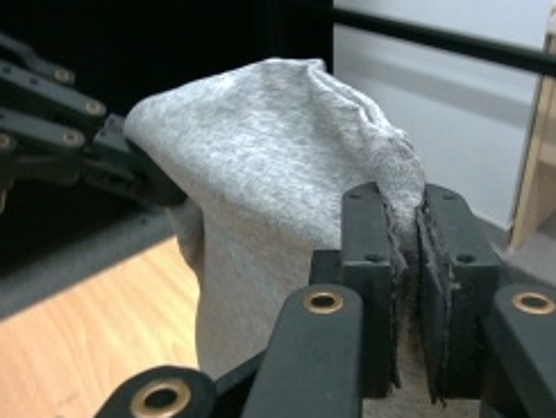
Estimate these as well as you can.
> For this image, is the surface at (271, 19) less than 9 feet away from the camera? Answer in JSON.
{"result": true}
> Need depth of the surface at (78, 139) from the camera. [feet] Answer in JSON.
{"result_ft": 0.7}
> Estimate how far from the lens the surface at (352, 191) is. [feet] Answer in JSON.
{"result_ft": 0.4}
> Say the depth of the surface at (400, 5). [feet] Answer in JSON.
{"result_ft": 4.5}
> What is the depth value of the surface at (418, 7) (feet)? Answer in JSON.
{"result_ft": 4.4}
